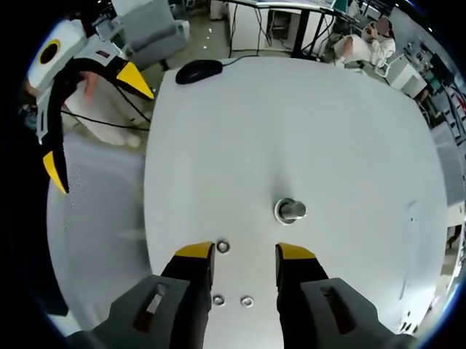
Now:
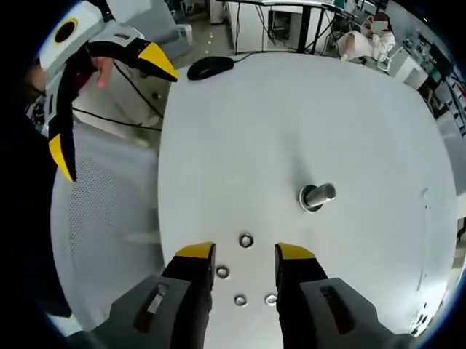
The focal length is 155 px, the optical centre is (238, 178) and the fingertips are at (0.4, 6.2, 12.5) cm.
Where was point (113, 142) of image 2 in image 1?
[101, 148]
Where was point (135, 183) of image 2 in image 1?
[123, 186]
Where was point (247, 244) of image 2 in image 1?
[224, 250]
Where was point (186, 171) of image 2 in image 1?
[170, 177]
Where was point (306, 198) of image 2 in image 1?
[281, 210]
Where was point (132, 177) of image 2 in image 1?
[120, 181]
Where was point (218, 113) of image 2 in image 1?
[203, 120]
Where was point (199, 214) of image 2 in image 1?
[182, 219]
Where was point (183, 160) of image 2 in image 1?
[167, 166]
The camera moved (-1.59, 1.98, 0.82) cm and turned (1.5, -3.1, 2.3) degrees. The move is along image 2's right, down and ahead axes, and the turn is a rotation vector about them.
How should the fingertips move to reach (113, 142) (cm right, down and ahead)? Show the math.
Match in image 1: (101, 148)
Lens distortion: too large to triangulate
Depth by eye ~ 17.0 cm
Right of the camera ~ -18.4 cm
Down from the camera ~ -5.3 cm
Offset = (right, down, depth) - fingertips = (-18.4, -5.3, 17.0) - (0.4, 6.2, 12.5) = (-18.8, -11.5, 4.5) cm
Would closing now pinch that exact spot? no
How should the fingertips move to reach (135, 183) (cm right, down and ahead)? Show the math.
Match in image 1: (123, 186)
Lens distortion: too large to triangulate
Depth by eye ~ 21.4 cm
Right of the camera ~ -16.8 cm
Down from the camera ~ 0.9 cm
Offset = (right, down, depth) - fingertips = (-16.8, 0.9, 21.4) - (0.4, 6.2, 12.5) = (-17.2, -5.3, 8.9) cm
Would closing now pinch that exact spot? no
